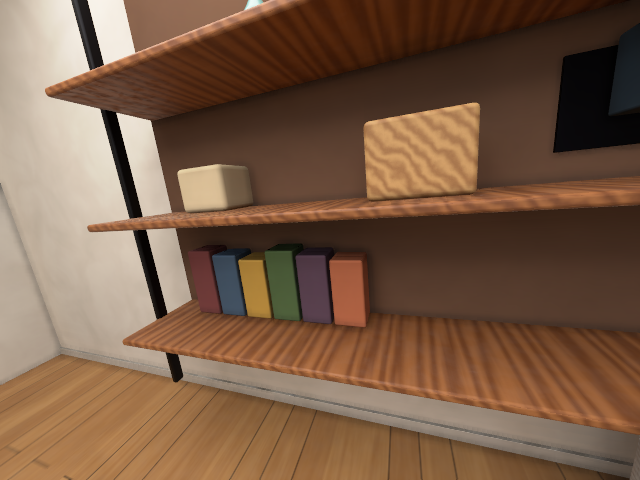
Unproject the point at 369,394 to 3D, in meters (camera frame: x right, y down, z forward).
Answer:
(0.248, 0.775, 1.208)

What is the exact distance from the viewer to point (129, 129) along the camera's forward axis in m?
1.287

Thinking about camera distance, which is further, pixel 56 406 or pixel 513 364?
pixel 56 406

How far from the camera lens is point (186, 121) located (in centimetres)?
112.0

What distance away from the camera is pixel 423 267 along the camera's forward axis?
0.942 m

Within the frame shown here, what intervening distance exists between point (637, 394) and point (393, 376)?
56.3cm

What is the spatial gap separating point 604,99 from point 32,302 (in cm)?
345.2

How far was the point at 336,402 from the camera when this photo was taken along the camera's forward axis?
4.218 ft

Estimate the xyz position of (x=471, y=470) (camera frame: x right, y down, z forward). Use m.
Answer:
(0.620, 0.943, 0.986)

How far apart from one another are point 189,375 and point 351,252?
143.7 cm

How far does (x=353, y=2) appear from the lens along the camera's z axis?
0.537 m

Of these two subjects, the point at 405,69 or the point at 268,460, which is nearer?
the point at 405,69

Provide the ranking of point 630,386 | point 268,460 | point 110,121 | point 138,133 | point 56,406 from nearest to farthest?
point 630,386 → point 110,121 → point 268,460 → point 138,133 → point 56,406

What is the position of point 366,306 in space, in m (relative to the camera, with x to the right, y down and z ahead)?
(0.185, 0.264, 0.958)

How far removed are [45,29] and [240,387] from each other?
7.477ft

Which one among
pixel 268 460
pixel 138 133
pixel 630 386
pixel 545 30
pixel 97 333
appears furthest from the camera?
pixel 97 333

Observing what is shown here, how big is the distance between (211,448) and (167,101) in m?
1.588

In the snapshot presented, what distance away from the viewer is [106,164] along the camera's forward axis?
4.596 feet

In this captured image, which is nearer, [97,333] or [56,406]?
[56,406]

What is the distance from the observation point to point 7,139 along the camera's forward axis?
1.635m

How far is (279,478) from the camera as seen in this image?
1.024m

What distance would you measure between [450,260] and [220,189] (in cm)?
91.5

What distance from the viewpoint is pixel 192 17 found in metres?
0.995
